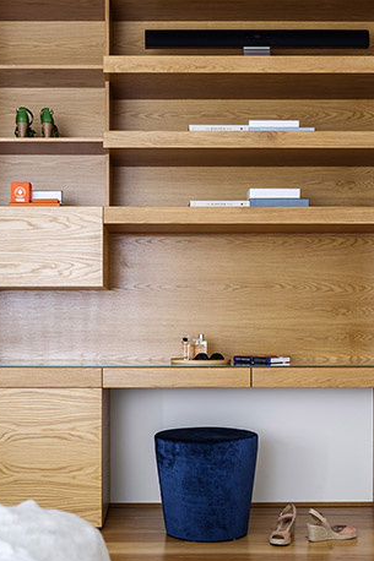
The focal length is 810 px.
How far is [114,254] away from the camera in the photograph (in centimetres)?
390

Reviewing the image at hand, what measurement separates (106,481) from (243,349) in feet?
2.91

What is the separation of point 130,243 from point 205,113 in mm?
726

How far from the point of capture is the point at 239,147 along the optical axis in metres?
3.52

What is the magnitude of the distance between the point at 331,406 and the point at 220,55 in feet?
5.76

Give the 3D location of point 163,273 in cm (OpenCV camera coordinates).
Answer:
(-11, -3, 390)

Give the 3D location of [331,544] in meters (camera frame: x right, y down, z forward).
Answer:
(0.58, 1.06, 3.26)

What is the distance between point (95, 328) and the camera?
388 cm

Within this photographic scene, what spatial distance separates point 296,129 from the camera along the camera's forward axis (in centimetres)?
357

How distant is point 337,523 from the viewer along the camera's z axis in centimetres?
356

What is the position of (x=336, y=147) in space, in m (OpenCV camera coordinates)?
(0.65, -0.58, 3.52)

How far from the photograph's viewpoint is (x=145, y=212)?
3.53 m

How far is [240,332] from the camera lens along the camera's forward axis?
389cm

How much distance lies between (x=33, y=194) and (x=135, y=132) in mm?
553

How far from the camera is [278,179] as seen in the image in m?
3.91

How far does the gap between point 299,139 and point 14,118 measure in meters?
1.38

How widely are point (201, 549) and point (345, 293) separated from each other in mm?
1406

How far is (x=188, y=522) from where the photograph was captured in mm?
3306
